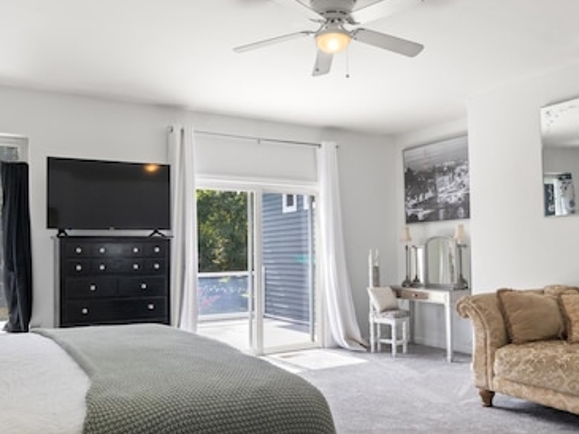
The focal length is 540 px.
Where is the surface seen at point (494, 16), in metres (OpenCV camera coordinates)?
(1.29, -1.26, 3.46)

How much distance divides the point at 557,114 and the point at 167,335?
3546 mm

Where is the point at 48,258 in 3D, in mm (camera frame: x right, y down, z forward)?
(-2129, 376, 4729)

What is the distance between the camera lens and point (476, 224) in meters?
5.11

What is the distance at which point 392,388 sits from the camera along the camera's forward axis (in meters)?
4.35

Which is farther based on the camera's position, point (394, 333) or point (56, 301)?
point (394, 333)

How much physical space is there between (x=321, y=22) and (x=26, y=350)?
2439 millimetres

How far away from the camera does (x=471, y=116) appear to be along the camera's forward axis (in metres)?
5.22

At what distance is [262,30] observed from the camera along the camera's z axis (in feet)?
11.8

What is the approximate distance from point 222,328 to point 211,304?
13.1 inches

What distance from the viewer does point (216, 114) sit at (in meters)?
5.71

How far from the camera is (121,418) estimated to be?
1.54 metres

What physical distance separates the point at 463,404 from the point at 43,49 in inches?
156

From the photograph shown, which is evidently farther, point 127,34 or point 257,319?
point 257,319

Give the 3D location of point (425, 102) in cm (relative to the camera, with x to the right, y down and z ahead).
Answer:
(135, -113, 538)

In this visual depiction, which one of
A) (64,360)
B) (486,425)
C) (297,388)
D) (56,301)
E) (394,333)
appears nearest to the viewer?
(297,388)

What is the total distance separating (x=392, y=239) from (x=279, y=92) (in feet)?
8.96

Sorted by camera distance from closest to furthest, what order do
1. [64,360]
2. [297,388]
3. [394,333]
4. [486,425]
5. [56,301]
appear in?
[297,388] < [64,360] < [486,425] < [56,301] < [394,333]

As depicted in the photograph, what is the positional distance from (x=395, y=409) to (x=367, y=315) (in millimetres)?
2766

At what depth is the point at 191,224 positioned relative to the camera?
5304mm

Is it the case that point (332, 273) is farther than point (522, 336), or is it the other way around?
point (332, 273)

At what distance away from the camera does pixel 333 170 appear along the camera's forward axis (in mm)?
6340

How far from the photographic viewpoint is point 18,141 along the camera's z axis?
4.81 m
